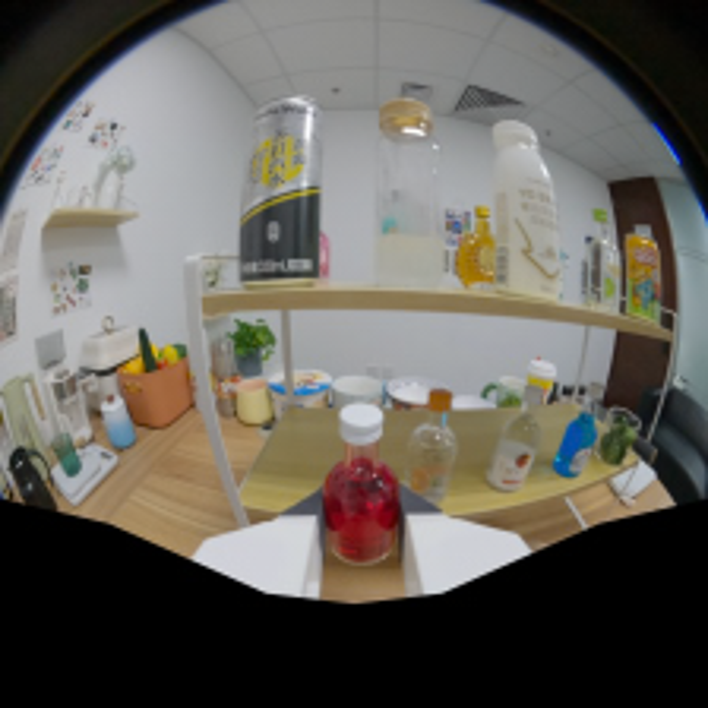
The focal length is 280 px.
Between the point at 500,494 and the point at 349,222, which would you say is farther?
the point at 349,222

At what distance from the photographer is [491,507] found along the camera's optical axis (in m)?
0.19

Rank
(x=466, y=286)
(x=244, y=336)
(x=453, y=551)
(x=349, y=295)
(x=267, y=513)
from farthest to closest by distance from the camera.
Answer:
(x=244, y=336) → (x=466, y=286) → (x=267, y=513) → (x=349, y=295) → (x=453, y=551)

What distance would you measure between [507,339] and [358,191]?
160.5 cm

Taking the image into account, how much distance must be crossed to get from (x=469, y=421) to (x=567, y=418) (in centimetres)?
17.3

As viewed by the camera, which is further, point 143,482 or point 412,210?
point 143,482

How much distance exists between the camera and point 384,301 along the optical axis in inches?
5.63

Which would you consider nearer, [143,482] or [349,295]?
[349,295]

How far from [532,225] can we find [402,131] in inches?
4.18

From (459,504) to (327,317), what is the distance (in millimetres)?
1860

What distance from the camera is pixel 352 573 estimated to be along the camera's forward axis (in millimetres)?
264

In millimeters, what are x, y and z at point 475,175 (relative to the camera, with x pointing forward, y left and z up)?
(1633, -937, 1395)

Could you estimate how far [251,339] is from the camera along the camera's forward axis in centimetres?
134.7

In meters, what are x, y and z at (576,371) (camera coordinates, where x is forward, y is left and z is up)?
(1.995, -2.133, -0.148)

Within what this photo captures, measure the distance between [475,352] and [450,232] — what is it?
3.060 feet

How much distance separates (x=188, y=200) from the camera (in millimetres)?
1008

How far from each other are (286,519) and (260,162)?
18.7 cm

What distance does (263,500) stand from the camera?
0.665 feet

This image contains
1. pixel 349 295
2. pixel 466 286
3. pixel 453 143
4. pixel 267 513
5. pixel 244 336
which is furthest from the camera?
pixel 453 143

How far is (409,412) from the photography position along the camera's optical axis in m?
0.37

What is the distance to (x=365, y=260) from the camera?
186.8 cm

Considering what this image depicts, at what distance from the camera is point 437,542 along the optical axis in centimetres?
6.7

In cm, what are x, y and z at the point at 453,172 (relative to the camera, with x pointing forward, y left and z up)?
(164.4, -75.1, 139.1)
